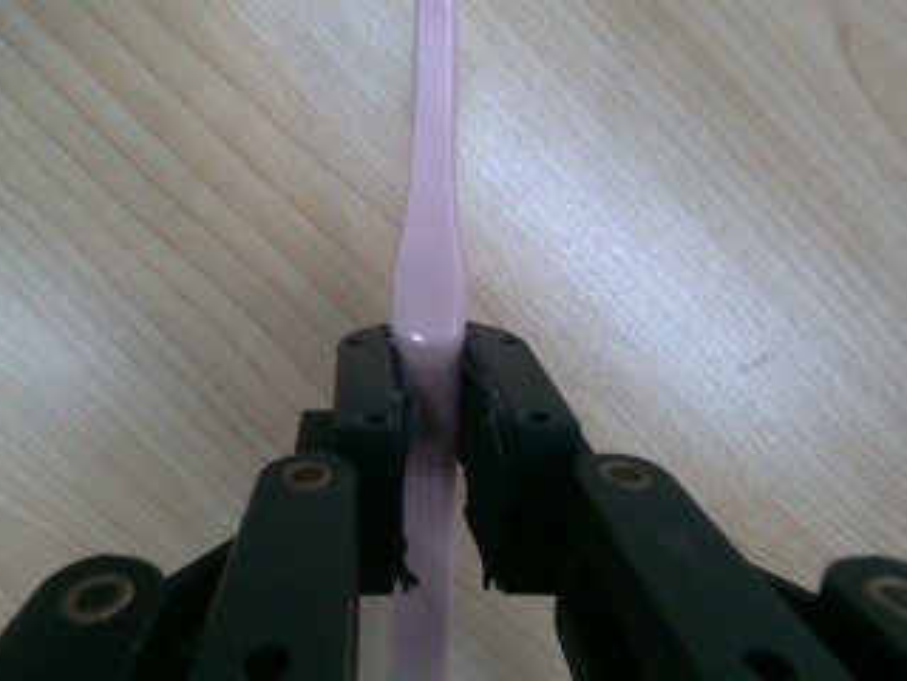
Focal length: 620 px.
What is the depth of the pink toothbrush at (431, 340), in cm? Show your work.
Real size ≈ 1.1 cm
Edge pixels: (394, 340), (462, 341)
Size in pixels = √((462 − 394)² + (341 − 340)²) = 68 px
Depth = focal length × real size / size in pixels = 620 × 1.1 / 68 = 10.0 cm
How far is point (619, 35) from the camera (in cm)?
13.9
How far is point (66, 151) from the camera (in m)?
0.154
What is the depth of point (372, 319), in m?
0.151
